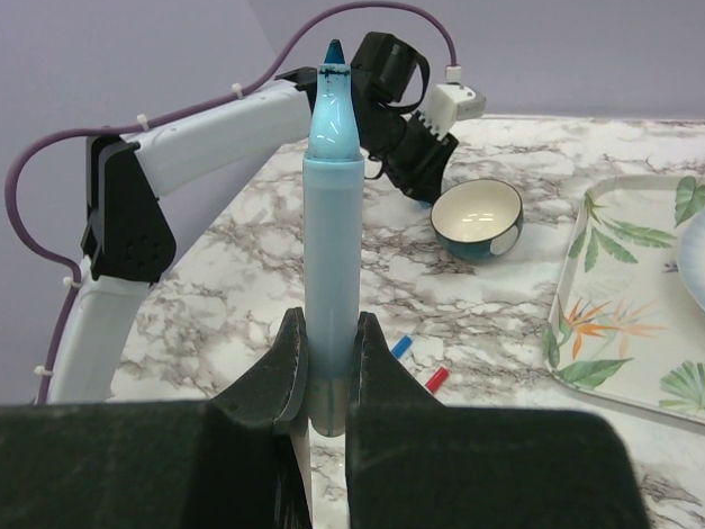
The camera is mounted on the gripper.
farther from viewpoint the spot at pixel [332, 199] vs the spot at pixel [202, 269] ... the spot at pixel [202, 269]
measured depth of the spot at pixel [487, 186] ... 578 millimeters
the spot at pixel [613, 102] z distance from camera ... 652 millimeters
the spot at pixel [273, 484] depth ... 63 millimeters
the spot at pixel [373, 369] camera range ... 94 millimeters
